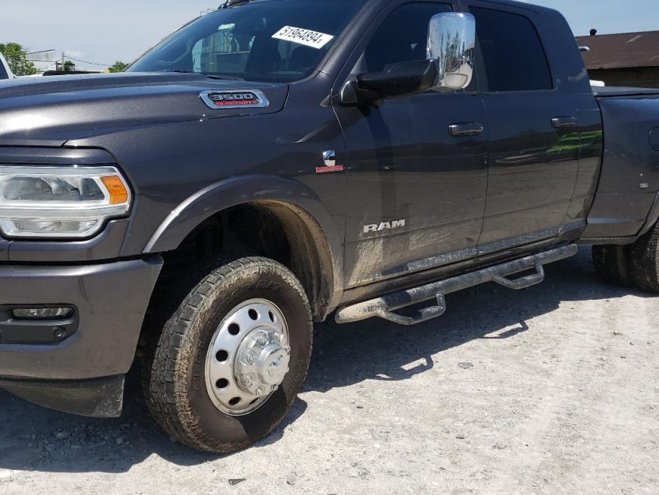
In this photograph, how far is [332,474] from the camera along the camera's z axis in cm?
305

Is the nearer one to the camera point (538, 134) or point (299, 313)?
point (299, 313)

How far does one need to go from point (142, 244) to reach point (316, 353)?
6.48 feet

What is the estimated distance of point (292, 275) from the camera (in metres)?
3.23

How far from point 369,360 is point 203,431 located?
157 cm

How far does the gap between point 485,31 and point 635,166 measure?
5.30ft

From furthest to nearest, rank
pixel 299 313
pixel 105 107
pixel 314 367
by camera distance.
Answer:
pixel 314 367
pixel 299 313
pixel 105 107

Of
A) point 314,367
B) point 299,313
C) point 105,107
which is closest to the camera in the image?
point 105,107

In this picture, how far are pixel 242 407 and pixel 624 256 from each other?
3.93 meters

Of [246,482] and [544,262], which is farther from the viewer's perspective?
[544,262]

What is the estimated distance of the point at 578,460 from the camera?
3.27m

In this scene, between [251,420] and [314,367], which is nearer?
[251,420]

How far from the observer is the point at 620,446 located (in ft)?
11.2

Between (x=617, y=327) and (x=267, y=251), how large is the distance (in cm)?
276

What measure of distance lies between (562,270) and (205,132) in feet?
15.7

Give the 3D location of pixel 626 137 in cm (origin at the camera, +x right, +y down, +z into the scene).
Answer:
(201, -75, 528)

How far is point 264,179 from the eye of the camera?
300 centimetres

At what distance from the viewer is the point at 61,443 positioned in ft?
10.4

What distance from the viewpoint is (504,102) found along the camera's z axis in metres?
4.36

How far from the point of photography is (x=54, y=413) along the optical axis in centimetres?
347

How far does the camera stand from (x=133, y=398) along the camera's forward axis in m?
3.66

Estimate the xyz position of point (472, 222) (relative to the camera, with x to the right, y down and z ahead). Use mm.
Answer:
(776, -139, 4198)

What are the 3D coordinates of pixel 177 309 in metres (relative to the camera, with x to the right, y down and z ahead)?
(-0.58, 0.24, 2.87)
